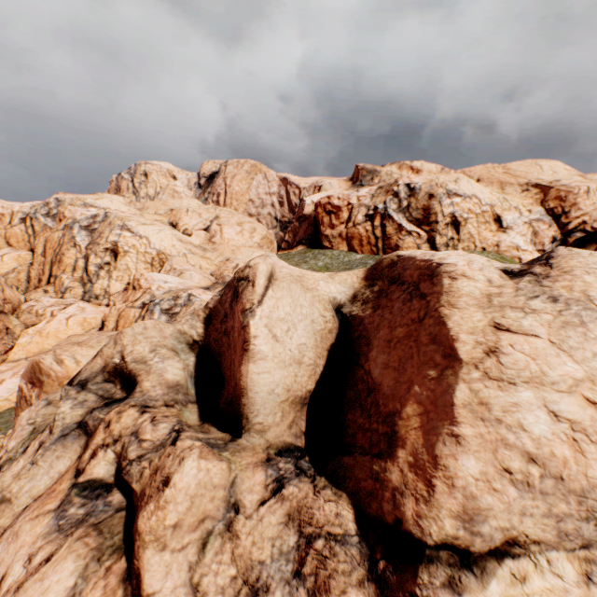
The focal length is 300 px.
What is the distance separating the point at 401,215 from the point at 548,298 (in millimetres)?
57240

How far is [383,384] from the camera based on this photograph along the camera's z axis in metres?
3.39

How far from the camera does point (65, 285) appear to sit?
129 feet

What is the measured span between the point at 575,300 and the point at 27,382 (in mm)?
11734

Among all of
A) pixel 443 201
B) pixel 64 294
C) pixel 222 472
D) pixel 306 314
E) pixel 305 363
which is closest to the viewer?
pixel 222 472

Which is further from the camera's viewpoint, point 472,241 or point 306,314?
point 472,241

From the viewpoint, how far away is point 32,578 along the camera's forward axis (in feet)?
8.96

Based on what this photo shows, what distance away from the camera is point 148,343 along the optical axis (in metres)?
5.36

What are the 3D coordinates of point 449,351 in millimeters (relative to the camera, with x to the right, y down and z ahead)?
(1387, 485, 2748)

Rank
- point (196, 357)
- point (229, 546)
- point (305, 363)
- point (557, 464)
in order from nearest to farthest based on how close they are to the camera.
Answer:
point (557, 464), point (229, 546), point (305, 363), point (196, 357)

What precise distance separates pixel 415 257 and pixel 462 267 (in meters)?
1.19

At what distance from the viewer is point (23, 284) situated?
44.3 meters

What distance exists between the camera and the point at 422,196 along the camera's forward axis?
53656mm

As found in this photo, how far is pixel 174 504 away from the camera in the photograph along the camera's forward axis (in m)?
2.73

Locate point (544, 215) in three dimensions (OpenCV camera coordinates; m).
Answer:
(44.83, -15.23, 54.44)

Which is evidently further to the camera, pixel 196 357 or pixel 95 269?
pixel 95 269

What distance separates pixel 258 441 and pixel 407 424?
2.10 m

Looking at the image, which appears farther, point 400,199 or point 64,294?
point 400,199

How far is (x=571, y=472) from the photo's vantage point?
2.00m

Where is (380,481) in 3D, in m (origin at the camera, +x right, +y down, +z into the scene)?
(0.71, 1.59, 2.59)

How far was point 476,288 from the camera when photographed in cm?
299

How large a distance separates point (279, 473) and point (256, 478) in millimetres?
268

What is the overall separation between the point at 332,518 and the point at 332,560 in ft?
0.94
